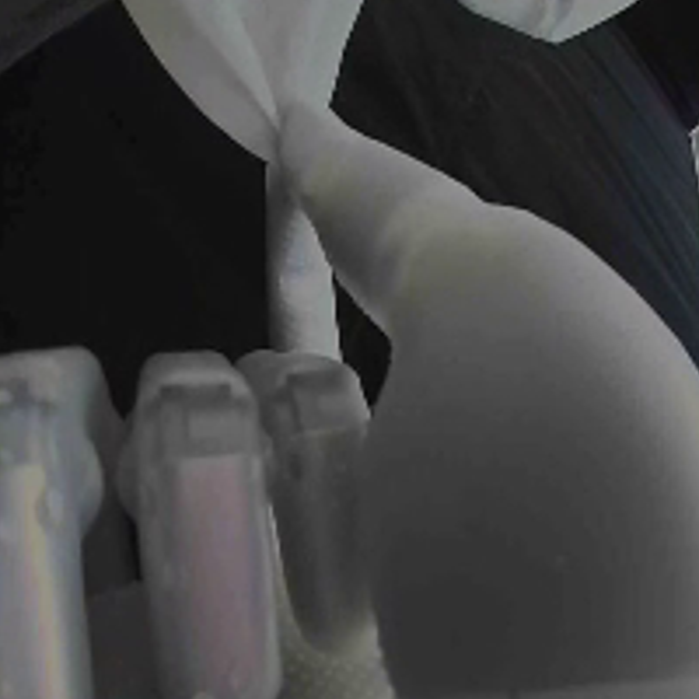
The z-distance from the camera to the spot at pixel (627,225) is 121.4 cm.
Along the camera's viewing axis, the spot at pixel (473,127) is 91.2 cm out.
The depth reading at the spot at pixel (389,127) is 78.3 cm.
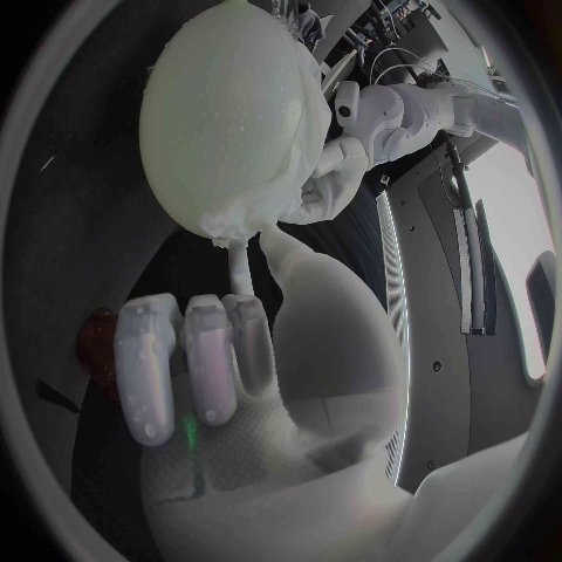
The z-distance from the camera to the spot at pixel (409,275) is 134.1 cm.
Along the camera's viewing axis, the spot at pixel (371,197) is 209.0 cm out.
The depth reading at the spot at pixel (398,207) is 177.9 cm.
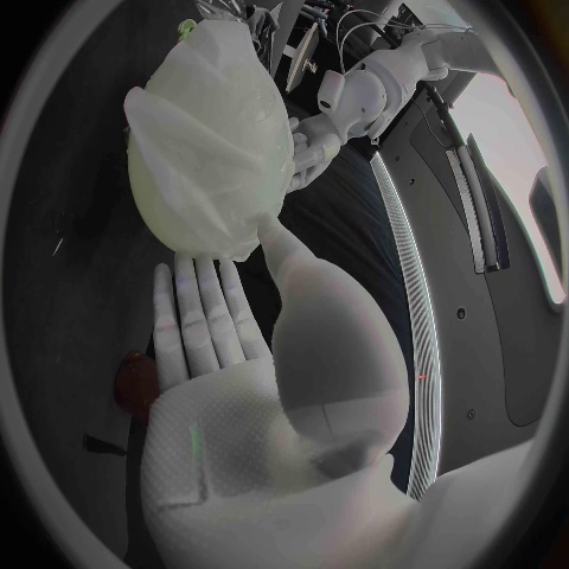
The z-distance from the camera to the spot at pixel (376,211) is 149.0 cm.
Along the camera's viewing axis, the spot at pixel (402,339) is 104.6 cm out.
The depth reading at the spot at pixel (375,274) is 111.1 cm.
